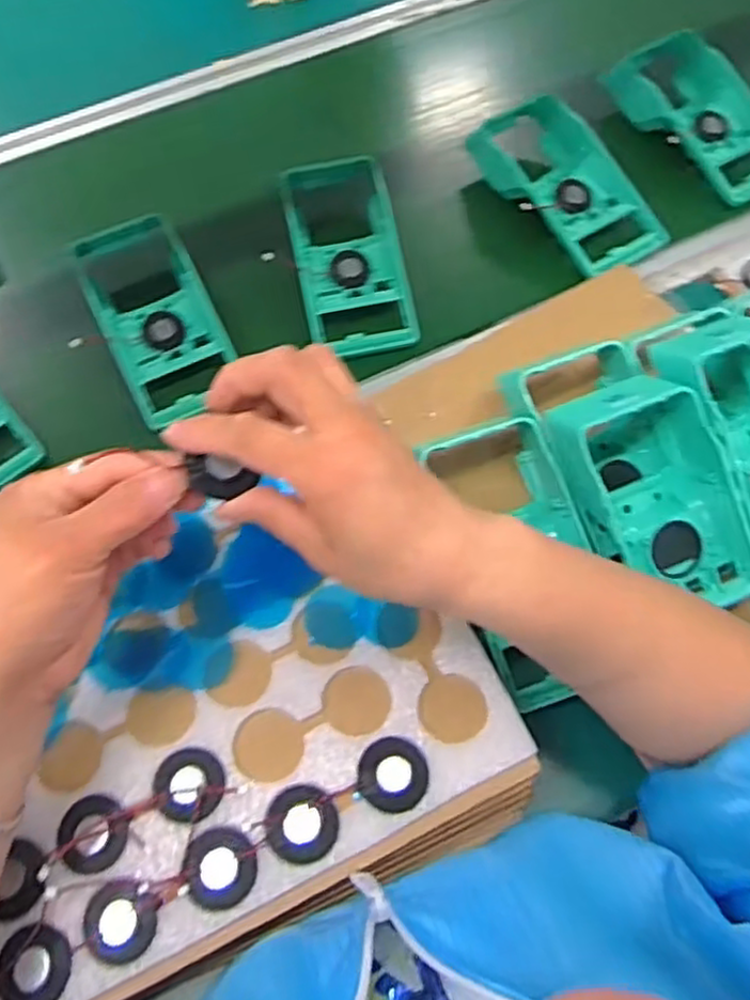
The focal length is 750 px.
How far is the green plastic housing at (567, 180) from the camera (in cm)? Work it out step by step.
Edges: (514, 107), (629, 266)
Actual size ≈ 16.7 cm
Size in the image = √((629 - 514)² + (266 - 107)²) = 196 px
Depth = focal length × actual size / size in the image = 750 × 16.7 / 196 = 63.9 cm
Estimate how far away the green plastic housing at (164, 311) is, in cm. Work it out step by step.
Edges: (112, 227), (201, 410)
Actual size ≈ 15.9 cm
Size in the image = √((201 - 112)² + (410 - 227)²) = 203 px
Depth = focal length × actual size / size in the image = 750 × 15.9 / 203 = 58.7 cm
